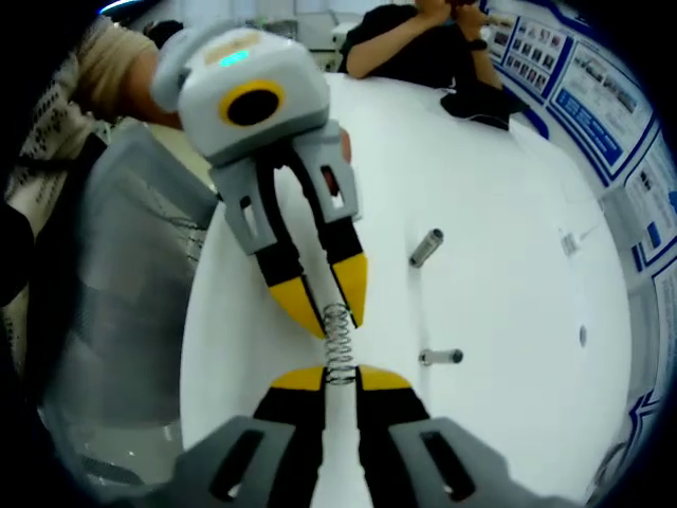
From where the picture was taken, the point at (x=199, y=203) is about 9 inches away.
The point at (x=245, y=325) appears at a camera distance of 7 inches.
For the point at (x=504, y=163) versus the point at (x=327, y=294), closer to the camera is the point at (x=327, y=294).
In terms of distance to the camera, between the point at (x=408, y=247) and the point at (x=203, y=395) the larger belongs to the point at (x=408, y=247).
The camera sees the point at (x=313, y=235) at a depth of 9 inches.
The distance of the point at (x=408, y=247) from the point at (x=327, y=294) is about 4 inches.
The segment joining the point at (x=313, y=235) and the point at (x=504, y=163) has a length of 16 inches.
